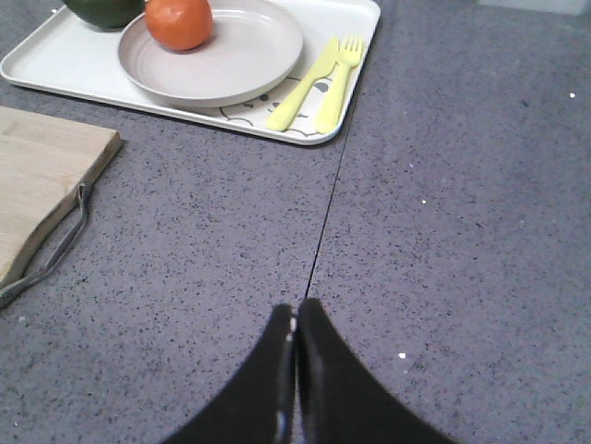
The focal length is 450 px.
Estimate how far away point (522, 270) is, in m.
0.349
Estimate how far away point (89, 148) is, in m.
0.408
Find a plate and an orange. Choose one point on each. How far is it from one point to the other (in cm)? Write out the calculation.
Plate: pixel (251, 51), depth ≈ 52.2 cm
Orange: pixel (181, 23), depth ≈ 48.0 cm
Gap across the image ≈ 7.1 cm
Depth gap = 52.2 - 48.0 = 4.2 cm
Straight-line distance = sqrt(gap across the image^2 + depth gap^2) = sqrt(7.1^2 + 4.2^2) = 8.2 cm
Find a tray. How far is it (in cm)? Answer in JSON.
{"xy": [78, 51], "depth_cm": 52.5}
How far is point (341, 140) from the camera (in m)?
0.438
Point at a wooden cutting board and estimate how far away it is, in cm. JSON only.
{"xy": [50, 154], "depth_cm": 40.5}
